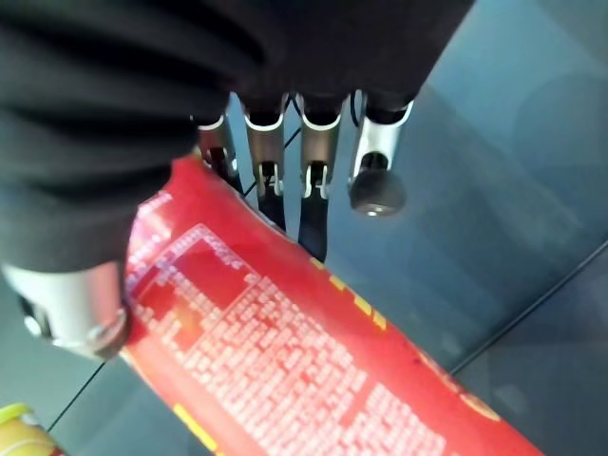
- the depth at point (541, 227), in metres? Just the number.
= 0.304
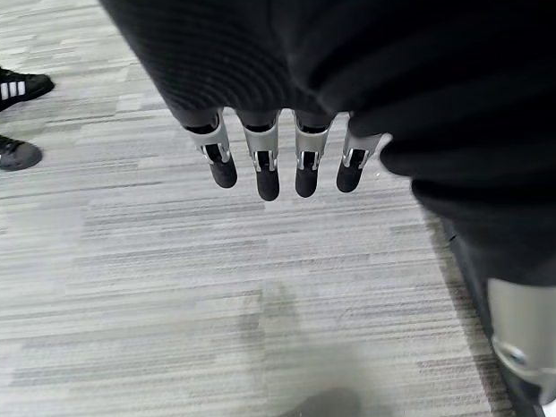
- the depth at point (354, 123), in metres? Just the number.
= 0.076
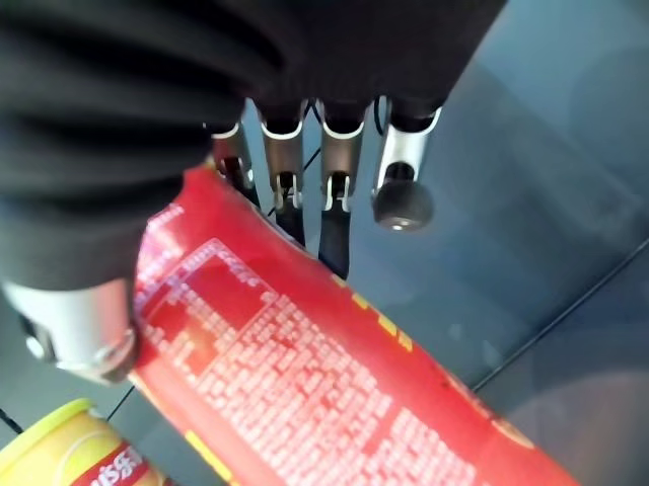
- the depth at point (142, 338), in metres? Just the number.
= 0.092
